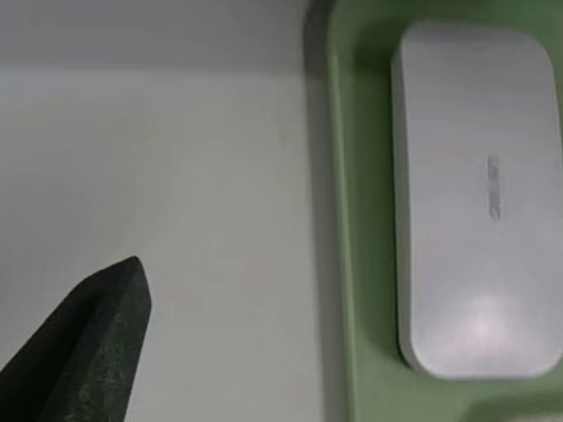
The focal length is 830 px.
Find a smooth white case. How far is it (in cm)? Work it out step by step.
Location: (472, 76)
Opposite edges: (476, 24), (485, 377)
Size in pixels = sqrt((485 - 476)**2 + (377 - 24)**2) = 353 px
Actual size ~ 12.8 cm
Depth = focal length * actual size / size in pixels = 830 * 12.8 / 353 = 30.1 cm
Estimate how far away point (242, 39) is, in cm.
30.7
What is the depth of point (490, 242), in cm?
28.8
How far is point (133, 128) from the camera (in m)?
0.292
